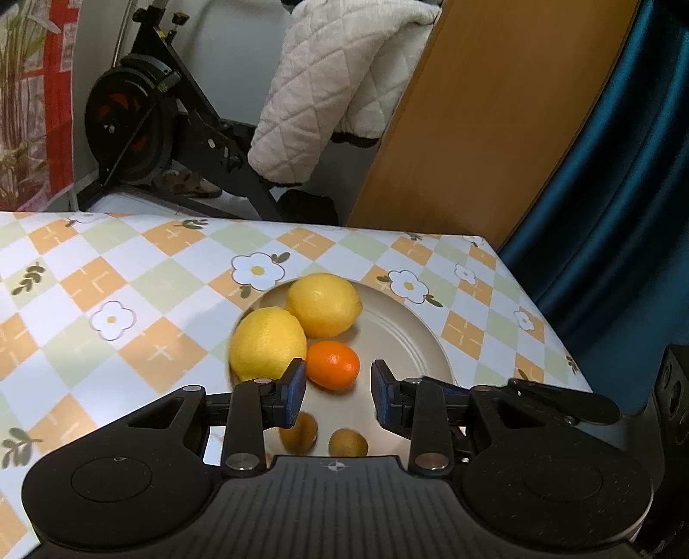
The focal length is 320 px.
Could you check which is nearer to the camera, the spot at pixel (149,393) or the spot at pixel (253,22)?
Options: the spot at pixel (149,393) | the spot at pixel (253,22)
the spot at pixel (149,393)
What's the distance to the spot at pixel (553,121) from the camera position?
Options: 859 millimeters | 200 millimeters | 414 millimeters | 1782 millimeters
414 millimeters
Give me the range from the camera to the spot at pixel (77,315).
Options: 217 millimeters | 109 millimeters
217 millimeters
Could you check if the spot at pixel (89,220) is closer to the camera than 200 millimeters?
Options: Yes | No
No
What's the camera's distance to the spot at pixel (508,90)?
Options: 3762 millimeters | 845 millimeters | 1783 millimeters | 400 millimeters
400 millimeters
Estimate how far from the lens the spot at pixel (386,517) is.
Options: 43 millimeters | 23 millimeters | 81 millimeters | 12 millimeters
43 millimeters
